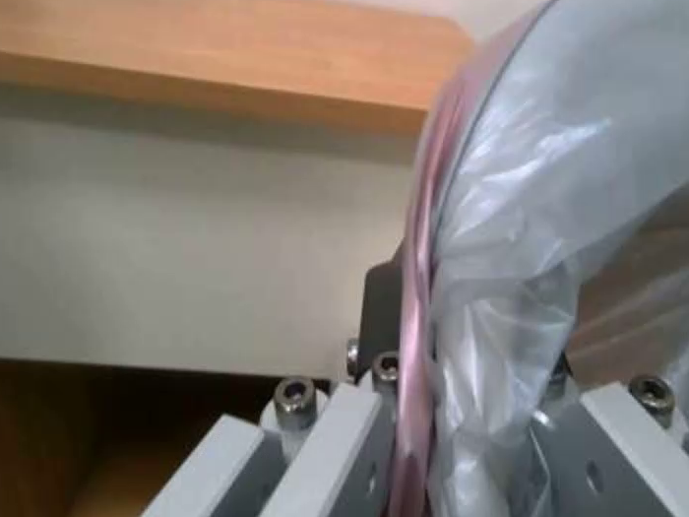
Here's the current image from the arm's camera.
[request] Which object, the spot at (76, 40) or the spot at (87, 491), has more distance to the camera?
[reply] spot at (87, 491)
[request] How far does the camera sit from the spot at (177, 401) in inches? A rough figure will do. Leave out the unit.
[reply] 26
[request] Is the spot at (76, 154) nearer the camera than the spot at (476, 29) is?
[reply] yep
